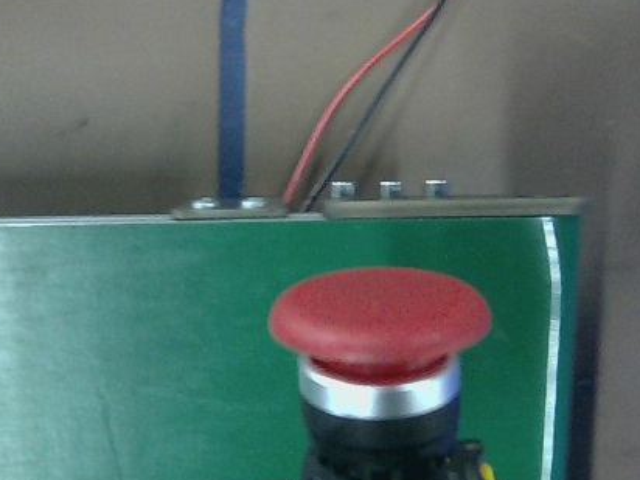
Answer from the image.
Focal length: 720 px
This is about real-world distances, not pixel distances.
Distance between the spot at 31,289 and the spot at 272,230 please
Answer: 0.072 m
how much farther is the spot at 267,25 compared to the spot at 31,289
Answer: 0.064 m
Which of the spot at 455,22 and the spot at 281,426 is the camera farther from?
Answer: the spot at 455,22
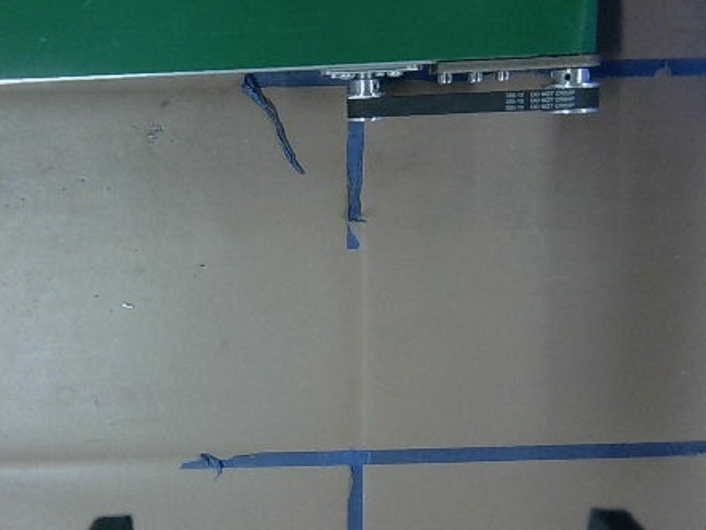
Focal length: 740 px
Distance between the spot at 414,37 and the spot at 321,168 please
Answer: 0.108 m
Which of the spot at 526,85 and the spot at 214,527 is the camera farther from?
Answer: the spot at 214,527
